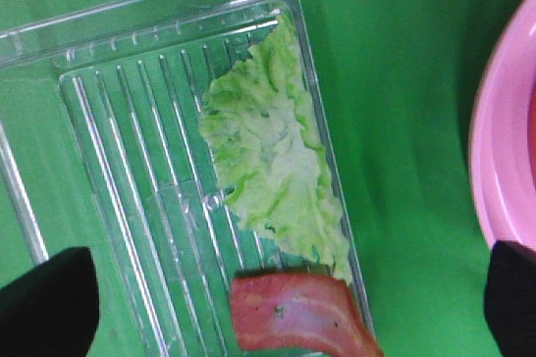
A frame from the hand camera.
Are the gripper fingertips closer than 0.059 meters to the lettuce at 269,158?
No
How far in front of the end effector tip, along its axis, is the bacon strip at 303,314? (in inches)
About 4.0 inches, forward only.
